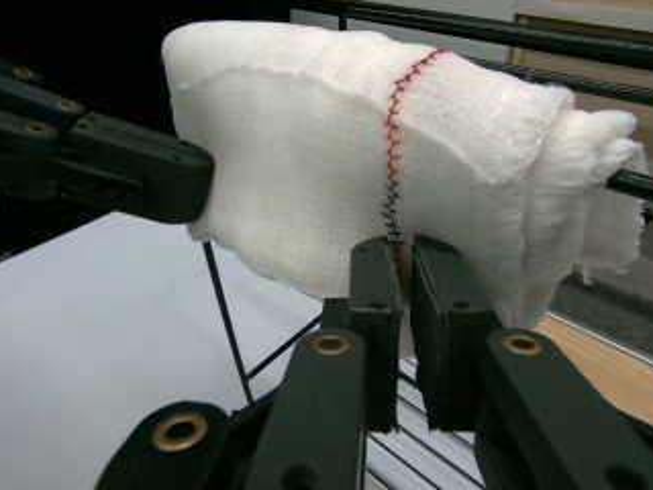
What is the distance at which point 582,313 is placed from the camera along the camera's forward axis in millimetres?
1193

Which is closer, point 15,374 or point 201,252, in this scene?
point 15,374

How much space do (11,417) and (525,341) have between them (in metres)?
0.412

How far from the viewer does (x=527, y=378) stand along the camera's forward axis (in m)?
0.056

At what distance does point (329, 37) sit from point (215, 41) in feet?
0.135

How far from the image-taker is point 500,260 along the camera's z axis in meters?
0.082

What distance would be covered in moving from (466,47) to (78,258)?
115.6 cm

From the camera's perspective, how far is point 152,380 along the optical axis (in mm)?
371

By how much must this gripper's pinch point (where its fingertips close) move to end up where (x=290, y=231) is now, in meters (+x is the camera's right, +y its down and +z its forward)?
(-0.028, -0.010, 0.018)

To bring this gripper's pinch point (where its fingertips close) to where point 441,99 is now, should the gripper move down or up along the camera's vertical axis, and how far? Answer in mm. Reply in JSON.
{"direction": "up", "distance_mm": 35}

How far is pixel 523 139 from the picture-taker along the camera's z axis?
2.93 inches

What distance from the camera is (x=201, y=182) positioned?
14.7cm

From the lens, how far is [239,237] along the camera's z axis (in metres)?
0.147

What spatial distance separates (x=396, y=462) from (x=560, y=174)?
0.926 ft

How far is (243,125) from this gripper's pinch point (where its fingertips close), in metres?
0.067

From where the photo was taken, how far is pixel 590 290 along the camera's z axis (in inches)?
49.40

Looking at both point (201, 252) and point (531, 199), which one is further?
point (201, 252)

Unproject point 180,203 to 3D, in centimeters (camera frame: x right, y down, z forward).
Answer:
(-4.7, -1.3, 14.7)

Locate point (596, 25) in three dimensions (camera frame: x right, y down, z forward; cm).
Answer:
(64.7, -52.6, 100.3)

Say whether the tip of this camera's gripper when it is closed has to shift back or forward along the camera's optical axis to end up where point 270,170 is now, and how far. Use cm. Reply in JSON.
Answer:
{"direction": "forward", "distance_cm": 2.7}

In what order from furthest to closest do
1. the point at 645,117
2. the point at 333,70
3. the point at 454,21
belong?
the point at 645,117 → the point at 454,21 → the point at 333,70

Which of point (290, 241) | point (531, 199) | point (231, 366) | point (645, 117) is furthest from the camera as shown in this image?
point (645, 117)

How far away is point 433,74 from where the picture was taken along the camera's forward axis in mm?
90

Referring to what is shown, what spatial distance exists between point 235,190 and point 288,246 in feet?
0.104

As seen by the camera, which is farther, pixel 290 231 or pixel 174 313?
pixel 174 313

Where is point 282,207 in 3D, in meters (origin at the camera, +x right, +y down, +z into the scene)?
(-0.013, -0.011, 0.133)
